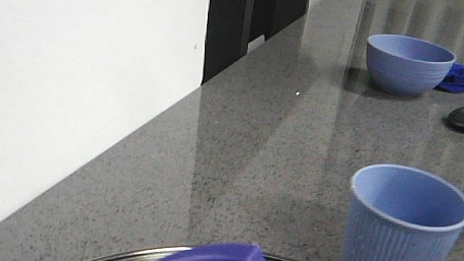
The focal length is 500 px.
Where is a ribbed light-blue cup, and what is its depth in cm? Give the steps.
Pixel: (408, 66)
Edge pixels: (367, 65), (451, 65)
Size in the image = 451 - 367 = 84 px
True size ~ 13.1 cm
Distance = focal length * true size / size in the image = 500 * 13.1 / 84 = 78.0 cm
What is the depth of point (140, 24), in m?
0.549
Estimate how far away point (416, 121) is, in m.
0.755
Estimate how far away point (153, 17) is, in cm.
57.0
